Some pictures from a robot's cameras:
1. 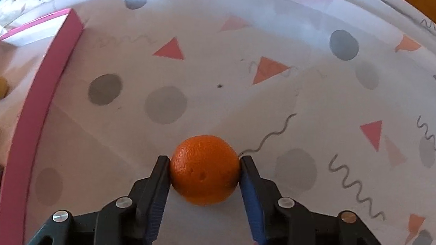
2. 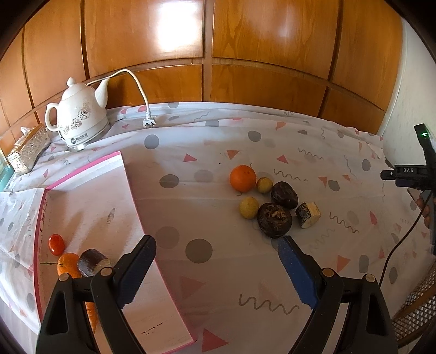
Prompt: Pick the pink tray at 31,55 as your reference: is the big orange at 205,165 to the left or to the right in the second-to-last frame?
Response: right

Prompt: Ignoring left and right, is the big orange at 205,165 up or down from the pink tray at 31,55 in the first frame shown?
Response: down

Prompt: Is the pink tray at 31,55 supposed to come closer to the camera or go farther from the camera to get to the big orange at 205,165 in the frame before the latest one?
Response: closer

